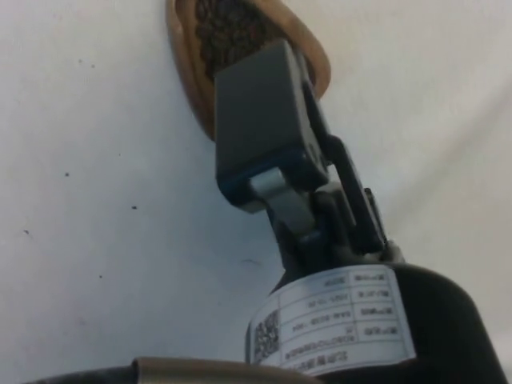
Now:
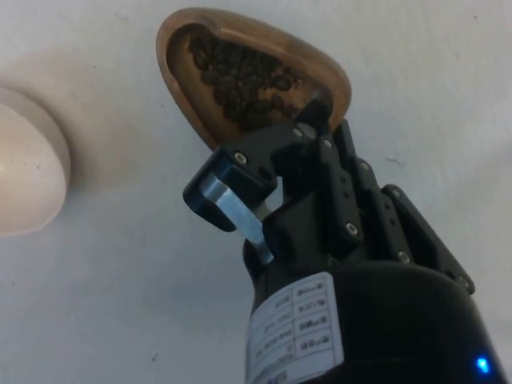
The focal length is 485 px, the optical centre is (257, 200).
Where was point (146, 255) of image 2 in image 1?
out of view
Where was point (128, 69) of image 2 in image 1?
out of view
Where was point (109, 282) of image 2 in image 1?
out of view
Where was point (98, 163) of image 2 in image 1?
out of view
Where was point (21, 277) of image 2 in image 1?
out of view
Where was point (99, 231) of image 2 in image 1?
out of view
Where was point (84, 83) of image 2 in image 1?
out of view
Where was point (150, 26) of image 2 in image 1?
out of view
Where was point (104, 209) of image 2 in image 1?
out of view
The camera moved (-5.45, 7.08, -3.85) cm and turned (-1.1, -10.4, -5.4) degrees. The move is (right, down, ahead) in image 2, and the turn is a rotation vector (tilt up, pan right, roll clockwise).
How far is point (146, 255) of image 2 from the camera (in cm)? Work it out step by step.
Same point in image 1: out of view, so can't triangulate
Depth: about 45.7 cm
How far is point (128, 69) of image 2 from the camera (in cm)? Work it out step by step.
Same point in image 1: out of view, so can't triangulate
Depth: about 35.0 cm
